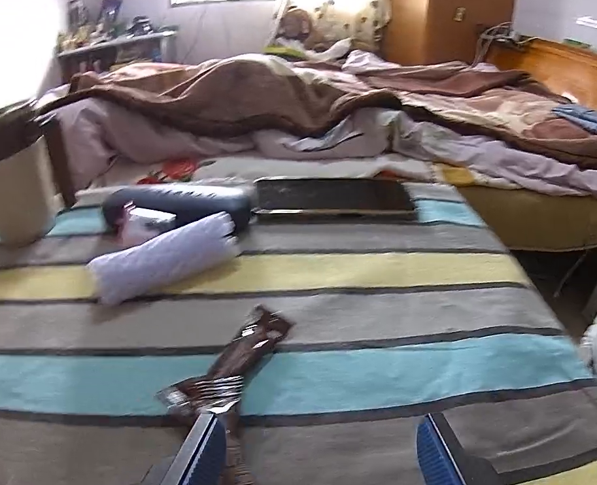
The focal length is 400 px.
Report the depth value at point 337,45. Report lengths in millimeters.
It's roughly 2403 mm from the lens.
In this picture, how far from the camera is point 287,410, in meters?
Somewhere near 0.194 m.
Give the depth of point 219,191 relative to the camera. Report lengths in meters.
Somewhere near 0.356 m.
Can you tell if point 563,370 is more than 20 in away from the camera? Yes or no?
no
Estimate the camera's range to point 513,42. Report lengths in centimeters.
It's roughly 170.1 cm from the lens.
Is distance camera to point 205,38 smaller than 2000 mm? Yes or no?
no
